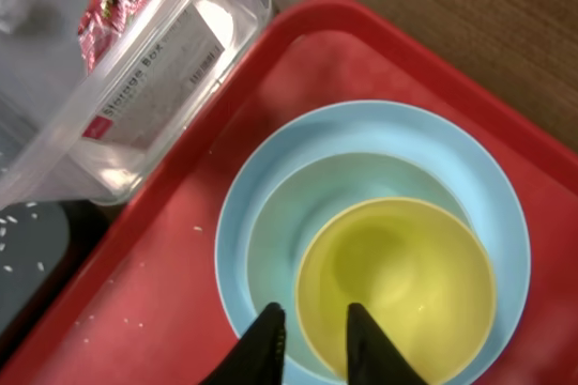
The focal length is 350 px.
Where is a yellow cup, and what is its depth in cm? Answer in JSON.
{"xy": [428, 316], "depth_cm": 14.9}
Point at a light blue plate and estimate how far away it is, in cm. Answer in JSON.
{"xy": [376, 127], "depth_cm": 22.6}
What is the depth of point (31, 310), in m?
0.21
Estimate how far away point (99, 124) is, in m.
0.15
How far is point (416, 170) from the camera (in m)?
0.19
